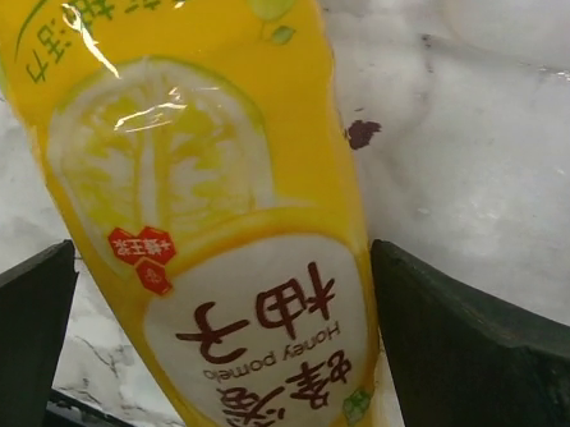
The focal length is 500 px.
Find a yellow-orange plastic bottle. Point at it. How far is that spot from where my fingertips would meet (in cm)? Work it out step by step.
Where the fingertips would meet: pixel (220, 256), depth ≈ 14.9 cm
Yellow-orange plastic bottle: pixel (143, 17), depth ≈ 8.0 cm
Ahead = object depth − fingertip depth = 8.0 − 14.9 = -6.9 cm
Right of the fingertips ≈ -1.0 cm
Down from the fingertips ≈ -4.7 cm
Total distance = √(ahead² + right² + down²) = √((-6.9)² + (-1.0)² + (-4.7)²) = 8.4 cm
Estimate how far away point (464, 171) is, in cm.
13.8
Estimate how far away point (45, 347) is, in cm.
12.7
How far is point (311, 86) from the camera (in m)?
0.090
